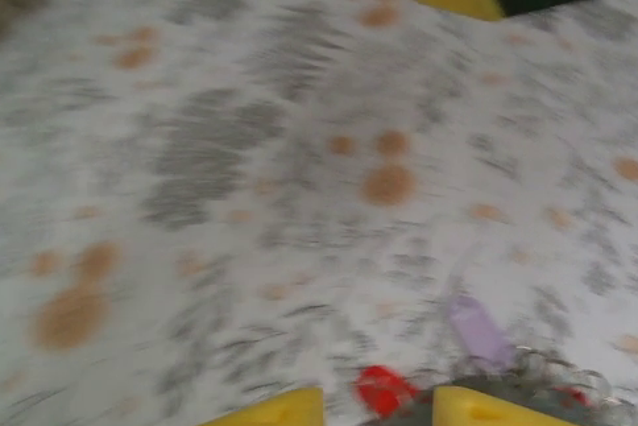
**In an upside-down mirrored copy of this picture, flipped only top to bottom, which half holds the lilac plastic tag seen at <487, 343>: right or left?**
right

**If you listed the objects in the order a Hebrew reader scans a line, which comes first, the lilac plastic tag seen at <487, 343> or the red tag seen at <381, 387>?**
the lilac plastic tag

